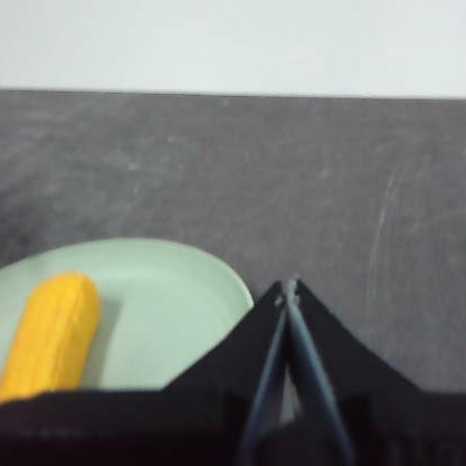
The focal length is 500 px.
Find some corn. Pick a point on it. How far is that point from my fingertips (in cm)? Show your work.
Where the fingertips would meet: at (287, 293), depth ≈ 13.4 cm
Corn: at (62, 312), depth ≈ 29.3 cm
Forward = object depth - fingertip depth = 29.3 - 13.4 = 15.9 cm
Right of the fingertips ≈ -13.1 cm
Down from the fingertips ≈ 4.1 cm
Total distance = √(forward² + right² + down²) = √(15.9² + (-13.1)² + 4.1²) = 21.0 cm
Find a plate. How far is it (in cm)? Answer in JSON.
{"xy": [171, 298], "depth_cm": 35.5}
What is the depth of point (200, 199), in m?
0.50
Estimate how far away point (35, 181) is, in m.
0.53
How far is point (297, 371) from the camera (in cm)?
10.8
